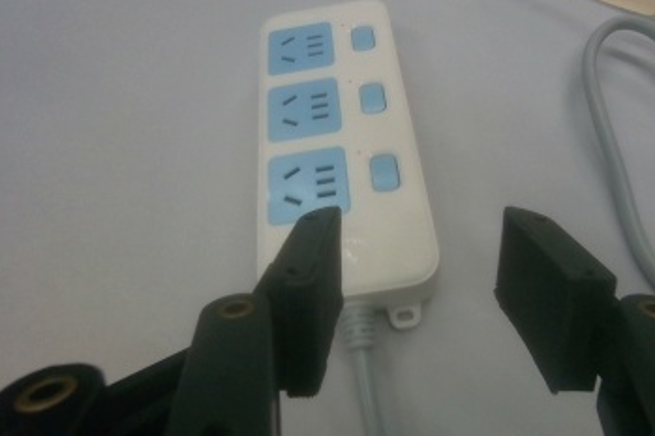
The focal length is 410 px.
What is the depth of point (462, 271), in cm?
18.0
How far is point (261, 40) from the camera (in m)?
0.219
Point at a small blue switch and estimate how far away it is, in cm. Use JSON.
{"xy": [385, 181], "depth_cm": 17.1}
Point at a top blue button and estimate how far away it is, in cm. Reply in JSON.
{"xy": [363, 42], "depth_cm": 21.0}
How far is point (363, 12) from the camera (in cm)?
22.1
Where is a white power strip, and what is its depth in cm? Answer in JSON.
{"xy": [338, 158], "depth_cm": 17.7}
